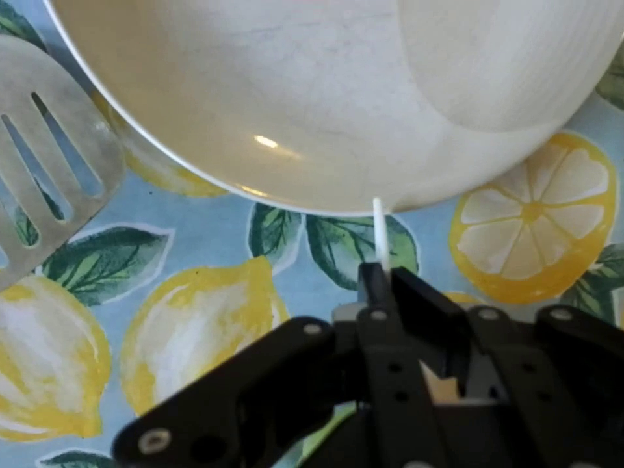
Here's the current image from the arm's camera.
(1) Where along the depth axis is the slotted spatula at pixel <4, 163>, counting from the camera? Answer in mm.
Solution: about 168mm
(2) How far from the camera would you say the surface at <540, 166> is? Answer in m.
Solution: about 0.215m
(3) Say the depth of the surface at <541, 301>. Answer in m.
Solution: about 0.225m
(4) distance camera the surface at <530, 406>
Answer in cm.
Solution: about 8.8cm
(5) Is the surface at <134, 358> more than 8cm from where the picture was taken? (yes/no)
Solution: yes
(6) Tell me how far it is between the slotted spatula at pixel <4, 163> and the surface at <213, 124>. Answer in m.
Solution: about 0.074m
